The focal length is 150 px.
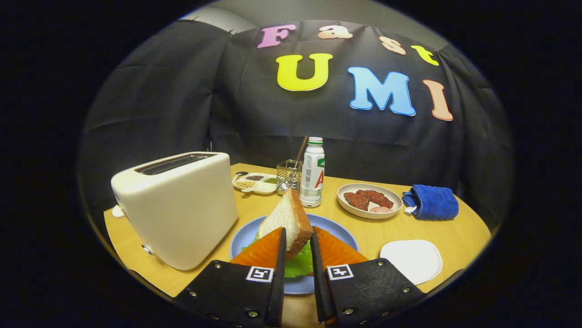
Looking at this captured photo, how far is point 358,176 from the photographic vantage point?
27.46 inches

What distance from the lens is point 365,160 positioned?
67.0cm

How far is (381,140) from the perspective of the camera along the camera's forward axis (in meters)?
0.62

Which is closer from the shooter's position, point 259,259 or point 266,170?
point 259,259

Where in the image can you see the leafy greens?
(298, 264)

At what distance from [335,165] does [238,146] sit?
0.56 m

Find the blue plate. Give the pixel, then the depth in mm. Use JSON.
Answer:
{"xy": [336, 232], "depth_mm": 261}

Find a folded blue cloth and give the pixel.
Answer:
[432,202]

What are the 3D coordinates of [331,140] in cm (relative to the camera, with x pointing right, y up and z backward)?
(17.3, 16.4, -68.9)

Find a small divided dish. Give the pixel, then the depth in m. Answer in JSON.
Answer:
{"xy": [254, 182], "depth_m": 0.501}

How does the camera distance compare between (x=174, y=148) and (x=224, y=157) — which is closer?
(x=224, y=157)

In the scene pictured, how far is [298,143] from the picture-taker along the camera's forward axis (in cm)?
73.2

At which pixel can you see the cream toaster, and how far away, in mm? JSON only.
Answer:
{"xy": [175, 207], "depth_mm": 125}

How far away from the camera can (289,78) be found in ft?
2.18

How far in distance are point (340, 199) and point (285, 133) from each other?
491 millimetres

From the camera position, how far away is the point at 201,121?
78.2 centimetres

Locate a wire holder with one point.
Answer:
(288, 176)

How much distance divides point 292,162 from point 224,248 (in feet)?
1.24

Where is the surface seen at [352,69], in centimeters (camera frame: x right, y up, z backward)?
(30.2, 60.2, -56.6)

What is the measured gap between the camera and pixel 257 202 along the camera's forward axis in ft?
1.35

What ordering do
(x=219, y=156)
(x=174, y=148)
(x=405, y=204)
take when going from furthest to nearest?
(x=174, y=148) > (x=405, y=204) > (x=219, y=156)

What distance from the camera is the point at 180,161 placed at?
0.677 ft

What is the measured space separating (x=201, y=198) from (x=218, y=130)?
0.84 m
